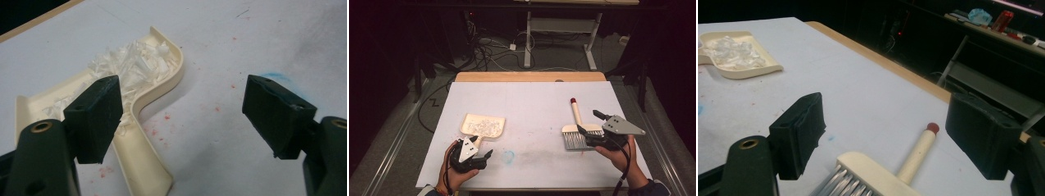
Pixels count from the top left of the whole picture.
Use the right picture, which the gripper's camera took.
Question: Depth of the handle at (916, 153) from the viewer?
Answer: approx. 25.9 cm

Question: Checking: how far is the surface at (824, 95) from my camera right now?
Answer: approx. 34.2 cm

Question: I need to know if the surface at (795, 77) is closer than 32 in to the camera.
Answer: yes

